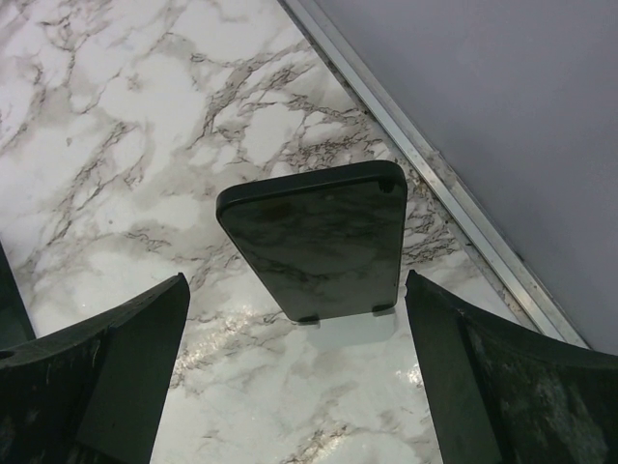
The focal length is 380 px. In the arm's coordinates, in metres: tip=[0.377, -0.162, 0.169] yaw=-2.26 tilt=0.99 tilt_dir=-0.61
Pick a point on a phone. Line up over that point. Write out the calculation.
Phone: at (319, 234)
Where the gripper would land: (309, 282)
Error right in the picture ~ 0.008 m
Error up in the picture ~ 0.020 m
Picture right, in the arm's axes = (cos(yaw), sin(yaw)) = (cos(-2.26), sin(-2.26)) = (-0.636, -0.772)
Picture up, in the arm's axes = (-sin(yaw), cos(yaw)) = (0.772, -0.636)
Move = error right * picture right + error up * picture up = 0.008 * (-0.636, -0.772) + 0.020 * (0.772, -0.636) = (0.010, -0.019) m
New position = tip + move = (0.377, -0.162) + (0.010, -0.019) = (0.387, -0.181) m
Length of the move = sqrt(0.010**2 + (-0.019)**2) = 0.021 m
Lined up before moving (within 0.02 m)? 0.021 >= 0.02, so no
